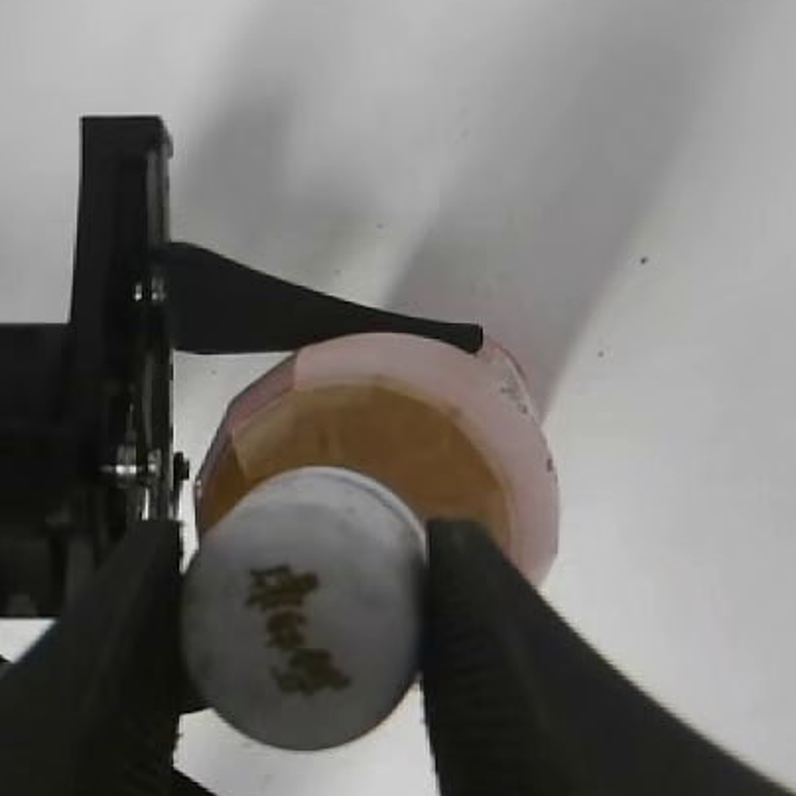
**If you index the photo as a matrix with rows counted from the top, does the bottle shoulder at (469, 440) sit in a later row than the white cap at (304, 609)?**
no

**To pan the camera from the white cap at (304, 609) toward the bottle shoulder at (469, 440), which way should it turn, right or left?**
right

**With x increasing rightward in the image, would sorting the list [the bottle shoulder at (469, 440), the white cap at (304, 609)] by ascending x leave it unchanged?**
no

